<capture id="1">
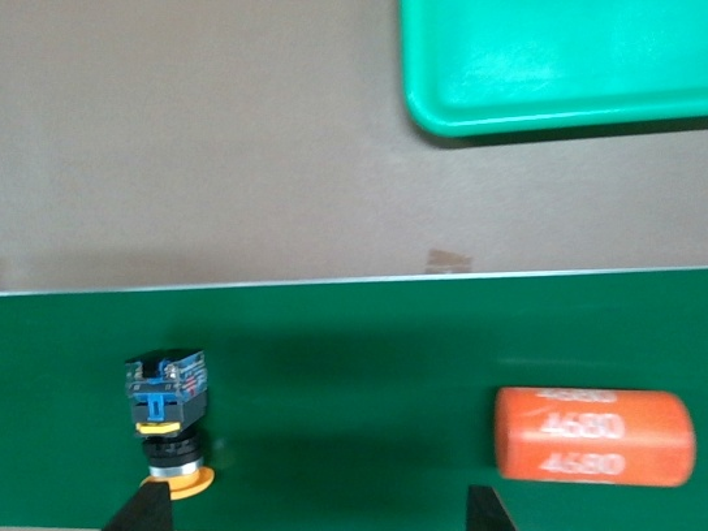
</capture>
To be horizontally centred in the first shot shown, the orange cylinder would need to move left.
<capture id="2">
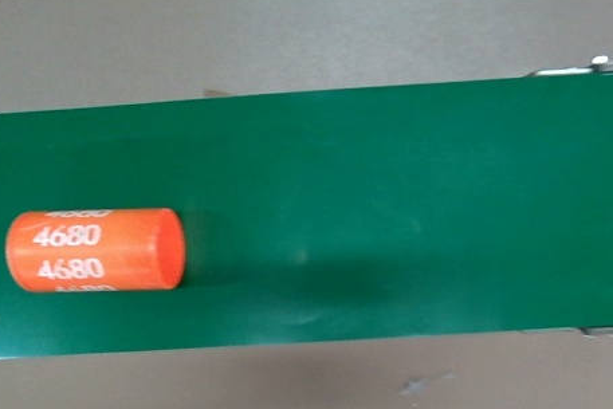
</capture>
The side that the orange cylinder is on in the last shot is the left.
